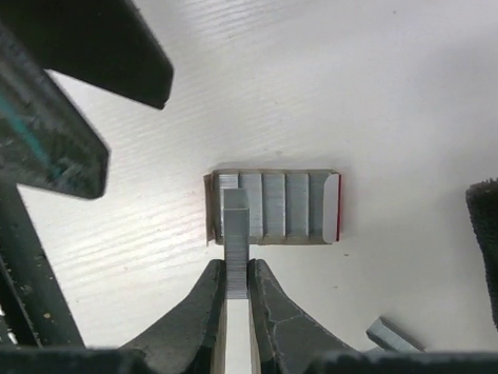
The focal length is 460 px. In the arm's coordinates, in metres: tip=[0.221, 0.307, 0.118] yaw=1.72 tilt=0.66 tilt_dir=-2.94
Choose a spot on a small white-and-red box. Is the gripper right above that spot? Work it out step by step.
Small white-and-red box: at (272, 207)
Going straight down, the gripper lands at: (247, 202)
Offset right in the image ≈ 0.014 m
Offset up in the image ≈ -0.003 m
Image right, in the arm's axes = (cos(yaw), sin(yaw)) = (cos(1.72), sin(1.72)) = (-0.149, 0.989)
Image up, in the arm's axes = (-sin(yaw), cos(yaw)) = (-0.989, -0.149)
Move = offset right × image right + offset up × image up = 0.014 × (-0.149, 0.989) + (-0.003) × (-0.989, -0.149) = (0.001, 0.014) m
Goal = tip + move = (0.221, 0.307) + (0.001, 0.014) = (0.222, 0.321) m
Length of the move = √(0.001² + 0.014²) = 0.014 m
Lined up (within 0.02 m)? 0.014 < 0.02, so yes
